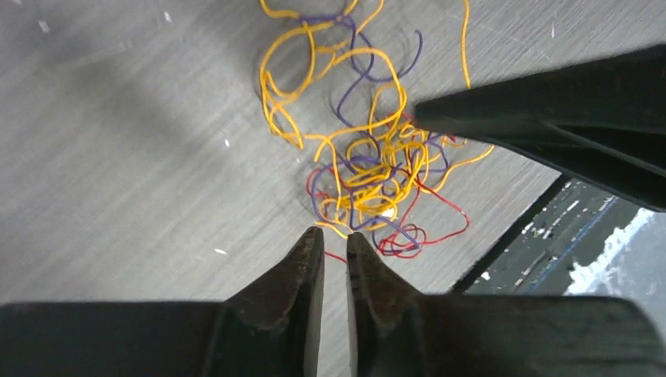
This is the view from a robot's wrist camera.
Prompt: Quick one: depth of the spot at x=46, y=213? No need to be exact.
Response: approximately 0.21m

Prompt: Can you tell me which is farther away, the spot at x=630, y=251 or the spot at x=303, y=47?
Response: the spot at x=630, y=251

Prompt: Is the spot at x=95, y=253 nearer to the camera than the spot at x=650, y=235, or the other way round?
Response: the spot at x=95, y=253

Prompt: What's the depth to the spot at x=180, y=143? No need to be exact.
Response: approximately 0.23m

Prompt: Tell me how far into the scene the spot at x=533, y=290 sits, measured from the camera. No need to be exact.
Response: approximately 0.38m

